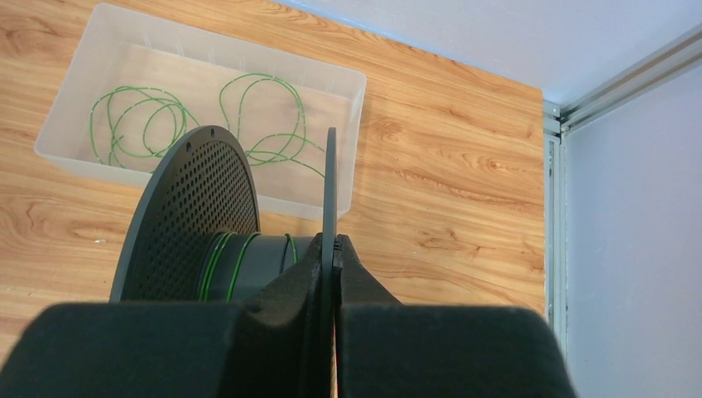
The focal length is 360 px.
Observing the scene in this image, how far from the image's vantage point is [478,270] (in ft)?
1.466

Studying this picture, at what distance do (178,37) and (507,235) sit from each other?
0.470m

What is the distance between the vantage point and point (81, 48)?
0.344 metres

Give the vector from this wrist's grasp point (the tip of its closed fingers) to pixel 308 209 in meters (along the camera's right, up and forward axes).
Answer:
(-0.035, 0.006, 0.220)

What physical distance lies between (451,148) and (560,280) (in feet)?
0.854

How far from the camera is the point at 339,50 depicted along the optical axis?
486mm

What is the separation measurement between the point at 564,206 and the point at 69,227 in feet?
2.139

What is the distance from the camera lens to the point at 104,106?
0.384 meters

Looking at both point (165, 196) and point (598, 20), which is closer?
point (165, 196)

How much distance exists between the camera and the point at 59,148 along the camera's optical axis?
0.337 metres

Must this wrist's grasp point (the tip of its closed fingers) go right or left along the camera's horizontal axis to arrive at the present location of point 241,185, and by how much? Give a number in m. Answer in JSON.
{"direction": "left", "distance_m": 0.056}

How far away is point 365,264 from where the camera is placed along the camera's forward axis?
413 millimetres

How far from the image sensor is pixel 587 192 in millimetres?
535

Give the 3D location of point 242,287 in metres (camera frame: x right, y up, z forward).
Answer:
(-0.049, -0.042, 0.165)

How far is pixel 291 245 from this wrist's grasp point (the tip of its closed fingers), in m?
0.042

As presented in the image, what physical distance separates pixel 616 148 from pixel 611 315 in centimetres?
23.3

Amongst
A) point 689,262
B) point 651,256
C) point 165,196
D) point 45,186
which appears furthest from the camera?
point 651,256

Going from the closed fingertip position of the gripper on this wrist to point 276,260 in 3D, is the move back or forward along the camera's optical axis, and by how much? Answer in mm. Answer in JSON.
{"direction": "forward", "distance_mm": 26}

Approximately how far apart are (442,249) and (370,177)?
0.126 m

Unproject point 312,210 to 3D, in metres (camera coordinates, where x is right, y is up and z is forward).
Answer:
(-0.037, -0.014, 0.372)

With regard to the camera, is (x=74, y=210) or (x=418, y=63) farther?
(x=418, y=63)

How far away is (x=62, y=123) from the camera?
335 millimetres

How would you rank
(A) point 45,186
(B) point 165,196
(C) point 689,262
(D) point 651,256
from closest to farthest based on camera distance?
(B) point 165,196, (A) point 45,186, (C) point 689,262, (D) point 651,256

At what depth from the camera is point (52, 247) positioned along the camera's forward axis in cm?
34.0

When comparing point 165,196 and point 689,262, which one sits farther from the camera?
point 689,262

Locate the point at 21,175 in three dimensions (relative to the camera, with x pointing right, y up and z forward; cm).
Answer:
(-32.4, 2.1, 35.0)

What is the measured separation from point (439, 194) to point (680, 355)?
1.005 ft
